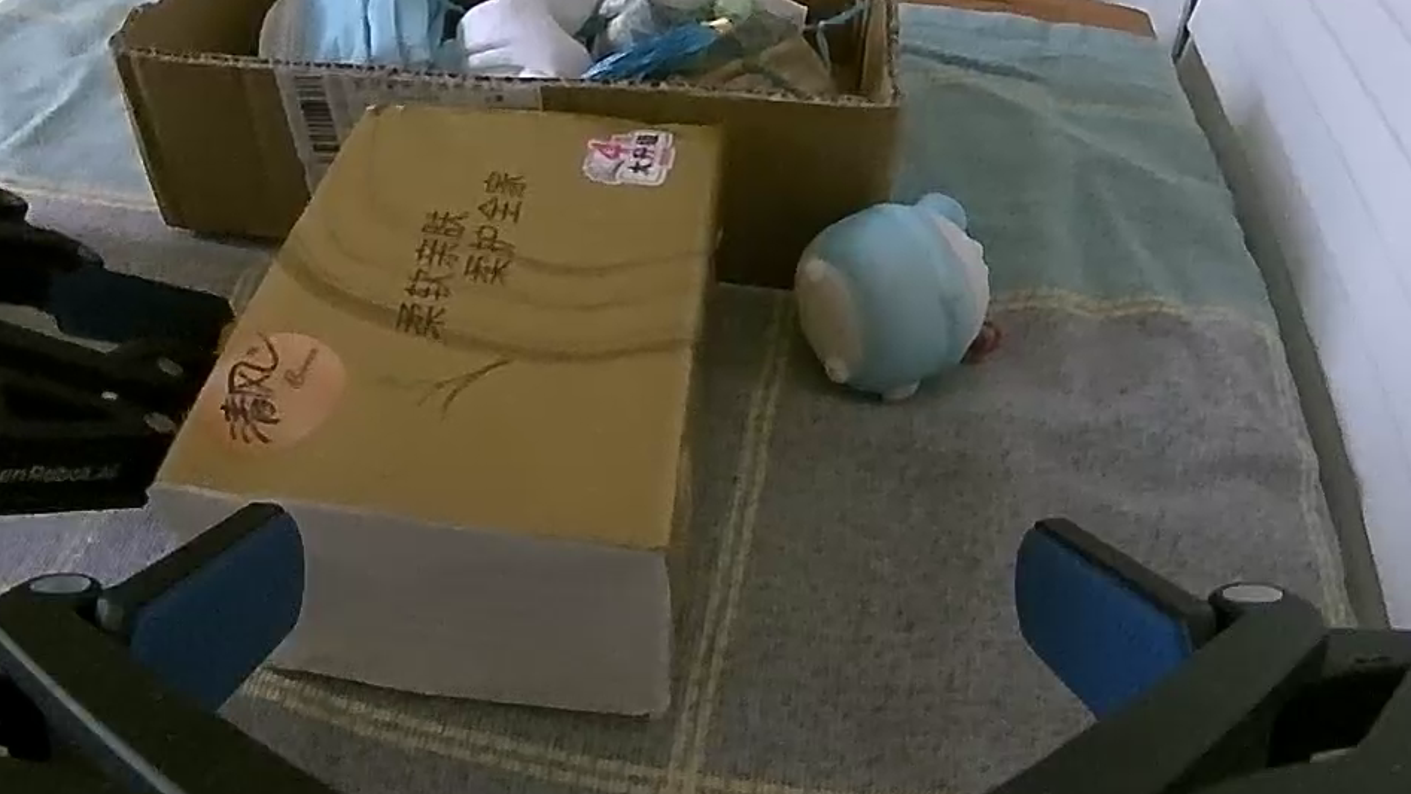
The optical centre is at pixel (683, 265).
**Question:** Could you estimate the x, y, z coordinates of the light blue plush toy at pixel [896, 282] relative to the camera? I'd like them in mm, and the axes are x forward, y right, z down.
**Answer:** [260, 55, 4]

